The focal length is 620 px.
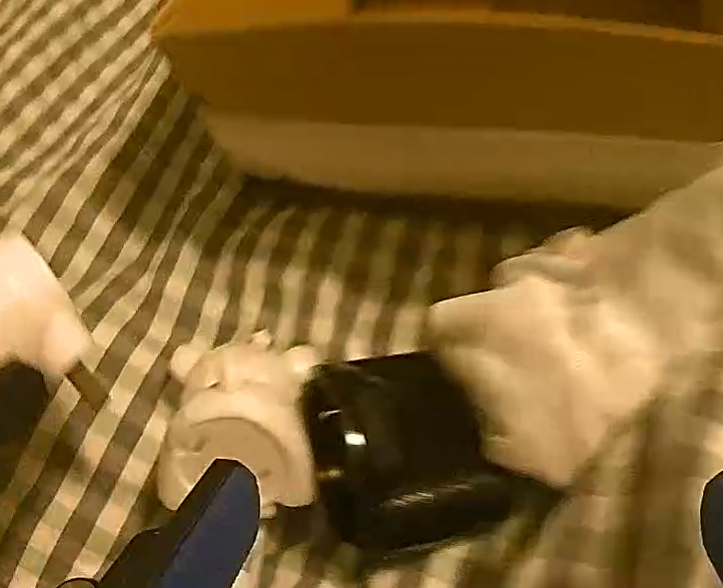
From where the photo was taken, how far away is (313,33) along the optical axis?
0.632 ft

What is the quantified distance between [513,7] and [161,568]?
34.2 cm

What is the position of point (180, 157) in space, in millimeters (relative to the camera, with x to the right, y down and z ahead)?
(-98, -71, 314)

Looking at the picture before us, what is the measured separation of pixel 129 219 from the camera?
0.284m

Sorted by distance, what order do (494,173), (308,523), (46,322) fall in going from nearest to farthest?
1. (46,322)
2. (308,523)
3. (494,173)

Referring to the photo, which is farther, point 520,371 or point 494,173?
point 494,173

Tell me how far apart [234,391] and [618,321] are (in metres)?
0.116

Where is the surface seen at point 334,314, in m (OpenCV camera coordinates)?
(-0.011, 0.008, 0.246)

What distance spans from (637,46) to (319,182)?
14.8cm

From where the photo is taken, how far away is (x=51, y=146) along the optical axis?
0.983 ft

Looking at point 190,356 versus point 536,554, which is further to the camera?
point 190,356

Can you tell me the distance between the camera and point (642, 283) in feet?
0.554

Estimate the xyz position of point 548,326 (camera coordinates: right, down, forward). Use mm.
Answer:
(55, 9, 176)

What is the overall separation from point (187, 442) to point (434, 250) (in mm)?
134

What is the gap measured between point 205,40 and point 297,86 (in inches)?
1.56

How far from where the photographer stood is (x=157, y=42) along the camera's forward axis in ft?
0.708

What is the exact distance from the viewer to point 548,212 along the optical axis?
242 millimetres

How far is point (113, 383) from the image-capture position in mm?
221

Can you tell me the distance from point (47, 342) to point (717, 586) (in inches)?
6.55

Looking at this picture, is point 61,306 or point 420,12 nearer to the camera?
point 61,306

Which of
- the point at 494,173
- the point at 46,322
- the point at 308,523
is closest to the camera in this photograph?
the point at 46,322

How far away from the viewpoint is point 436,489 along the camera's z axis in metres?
0.173

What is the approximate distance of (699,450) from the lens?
0.425 feet
